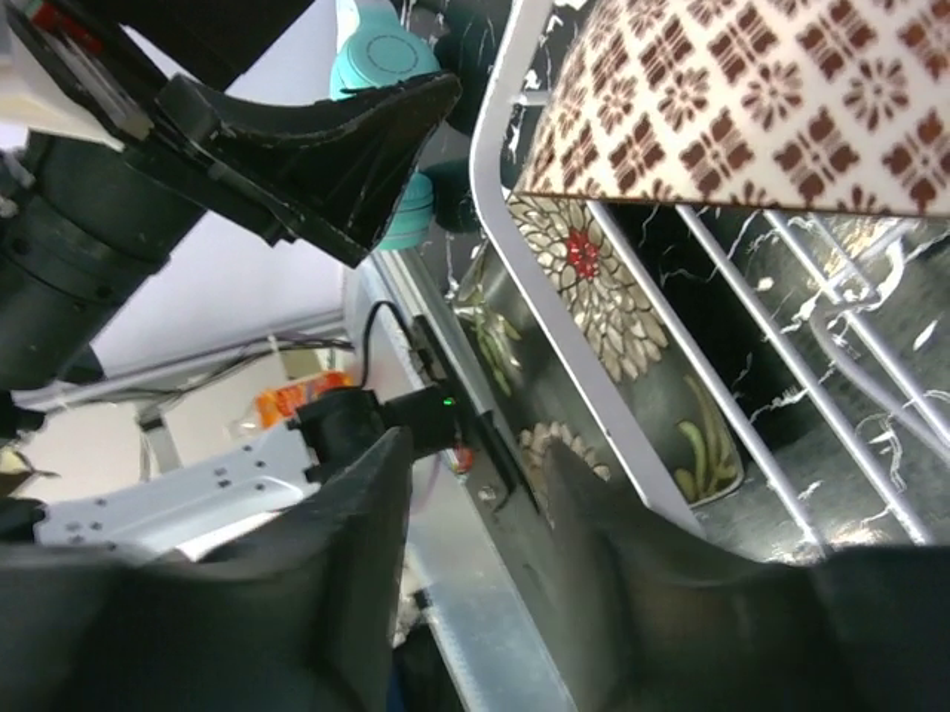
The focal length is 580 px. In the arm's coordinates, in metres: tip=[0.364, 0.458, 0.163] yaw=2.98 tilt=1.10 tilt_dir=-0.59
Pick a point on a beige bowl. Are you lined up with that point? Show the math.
Beige bowl: pixel (741, 89)
Going straight down, the gripper lands at: (827, 317)
Error right in the picture ≈ 0.044 m (measured in the arm's xy plane; from this camera angle, the point appears left of the landing spot)
Error up in the picture ≈ 0.082 m
Picture right, in the arm's axes = (cos(yaw), sin(yaw)) = (cos(2.98), sin(2.98)) = (-0.987, 0.161)
Picture up, in the arm's axes = (-sin(yaw), cos(yaw)) = (-0.161, -0.987)
Move = error right * picture right + error up * picture up = 0.044 * (-0.987, 0.161) + 0.082 * (-0.161, -0.987) = (-0.057, -0.074) m
Goal = tip + move = (0.364, 0.458) + (-0.057, -0.074) = (0.307, 0.384) m
Distance to move = sqrt((-0.057)^2 + (-0.074)^2) = 0.093 m
Lined up (within 0.02 m)? 0.093 >= 0.02, so no
